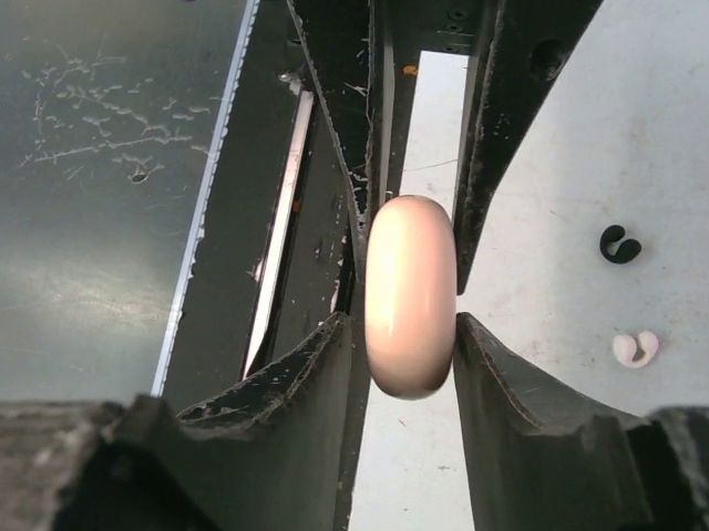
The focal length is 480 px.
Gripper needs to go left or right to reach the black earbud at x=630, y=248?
Right

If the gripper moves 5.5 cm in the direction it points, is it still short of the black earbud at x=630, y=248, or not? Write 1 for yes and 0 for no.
1

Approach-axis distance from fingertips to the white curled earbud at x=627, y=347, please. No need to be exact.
Approx. 7 cm

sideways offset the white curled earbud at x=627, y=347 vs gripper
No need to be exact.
14 cm to the right

